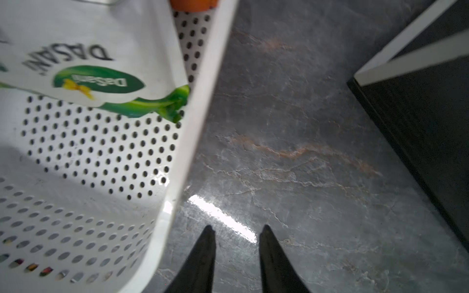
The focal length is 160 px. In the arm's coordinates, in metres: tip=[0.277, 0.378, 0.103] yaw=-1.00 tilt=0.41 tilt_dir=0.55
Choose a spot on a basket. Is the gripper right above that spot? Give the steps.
Basket: pixel (95, 168)
Going straight down, the gripper lands at: (236, 185)
Gap right in the picture ≈ -0.157 m
Gap up in the picture ≈ 0.019 m
Picture right, in the arm's axes = (cos(yaw), sin(yaw)) = (cos(-1.00), sin(-1.00)) = (0.540, -0.841)
Picture up, in the arm's axes = (-sin(yaw), cos(yaw)) = (0.841, 0.540)
Move = gap right · picture right + gap up · picture up = -0.157 · (0.540, -0.841) + 0.019 · (0.841, 0.540) = (-0.069, 0.142) m
Target = tip + move = (0.277, 0.378) + (-0.069, 0.142) = (0.208, 0.520) m
Distance to move = √((-0.069)² + 0.142²) = 0.158 m
Lined up (within 0.02 m)? 0.158 ≥ 0.02, so no
